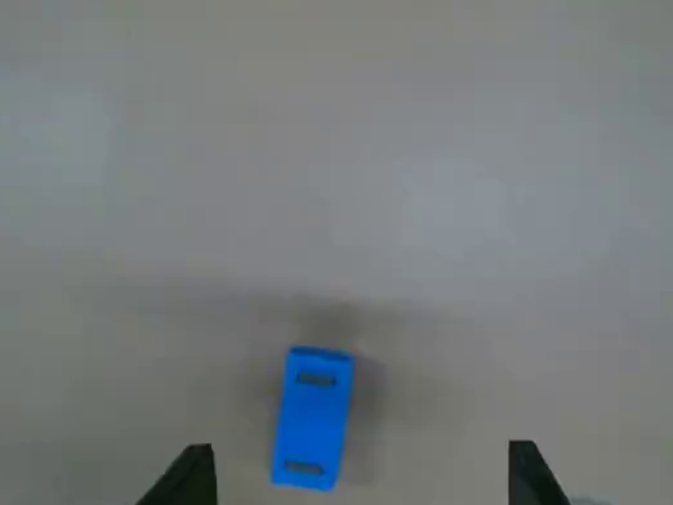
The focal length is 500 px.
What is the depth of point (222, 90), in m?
0.418
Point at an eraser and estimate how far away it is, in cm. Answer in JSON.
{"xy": [312, 415], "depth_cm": 39.5}
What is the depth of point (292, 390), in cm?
39.3
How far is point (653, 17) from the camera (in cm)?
41.0
